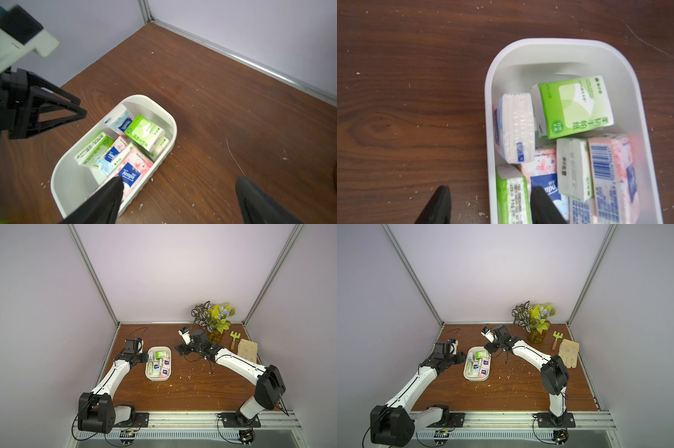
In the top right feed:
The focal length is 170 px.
From the end effector fingertips to the pale packet at (514, 127) it is five centimetres.
Compared with the jaws, the green packet at (574, 107) is off to the right.
The depth of the green packet at (574, 107) is seventeen centimetres.
